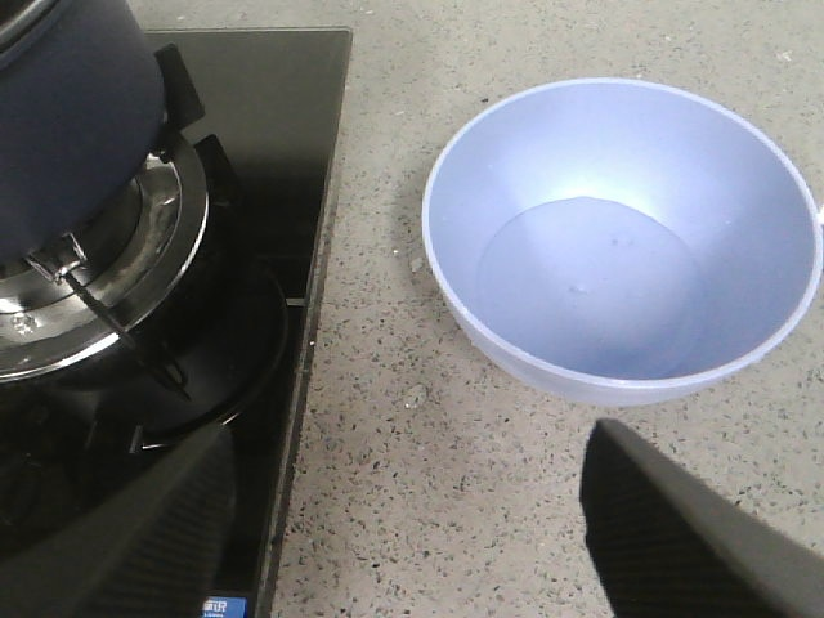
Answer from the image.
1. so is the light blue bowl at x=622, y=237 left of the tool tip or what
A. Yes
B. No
B
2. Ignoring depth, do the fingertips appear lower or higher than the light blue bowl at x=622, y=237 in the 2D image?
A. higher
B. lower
B
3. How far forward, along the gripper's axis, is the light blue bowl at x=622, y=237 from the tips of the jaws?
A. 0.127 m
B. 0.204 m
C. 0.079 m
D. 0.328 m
B
